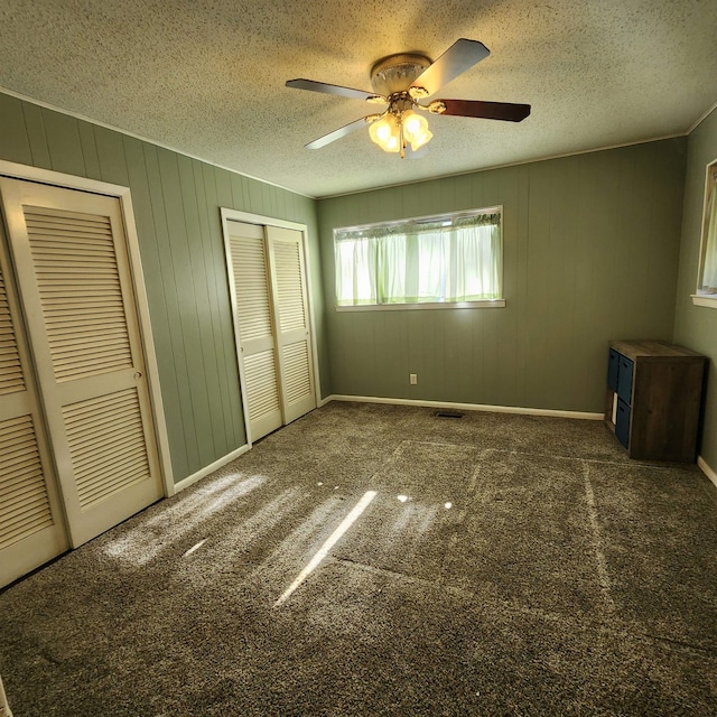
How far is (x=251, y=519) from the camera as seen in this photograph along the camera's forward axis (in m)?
2.53

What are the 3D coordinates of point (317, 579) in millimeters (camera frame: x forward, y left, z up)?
(1963, 204, -1106)

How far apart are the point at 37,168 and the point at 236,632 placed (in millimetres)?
2529

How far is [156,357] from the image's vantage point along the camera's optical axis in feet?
9.13

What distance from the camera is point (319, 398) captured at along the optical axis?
15.8 feet

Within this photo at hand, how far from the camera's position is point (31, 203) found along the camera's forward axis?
209 cm

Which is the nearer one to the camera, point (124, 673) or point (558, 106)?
point (124, 673)

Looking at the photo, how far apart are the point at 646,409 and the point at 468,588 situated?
81.3 inches

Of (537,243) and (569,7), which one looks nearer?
(569,7)

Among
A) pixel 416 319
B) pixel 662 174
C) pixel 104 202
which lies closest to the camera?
pixel 104 202

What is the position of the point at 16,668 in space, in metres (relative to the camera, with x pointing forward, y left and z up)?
(1.57, 1.37, -1.24)

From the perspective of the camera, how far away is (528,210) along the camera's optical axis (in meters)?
3.80

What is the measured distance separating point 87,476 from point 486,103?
9.74 ft

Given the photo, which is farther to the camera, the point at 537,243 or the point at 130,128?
the point at 537,243

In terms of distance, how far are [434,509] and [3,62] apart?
3159mm

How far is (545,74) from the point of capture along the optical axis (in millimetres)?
2111

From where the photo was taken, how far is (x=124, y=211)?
2545 millimetres

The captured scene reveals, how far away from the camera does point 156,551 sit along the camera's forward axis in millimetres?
2256

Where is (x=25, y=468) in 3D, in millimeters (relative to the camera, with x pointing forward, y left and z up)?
(2084, 1768, -586)

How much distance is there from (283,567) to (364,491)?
864 mm

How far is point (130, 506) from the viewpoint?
264 centimetres

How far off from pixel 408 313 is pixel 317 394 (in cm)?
147

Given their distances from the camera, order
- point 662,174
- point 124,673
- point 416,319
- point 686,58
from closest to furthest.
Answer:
point 124,673, point 686,58, point 662,174, point 416,319
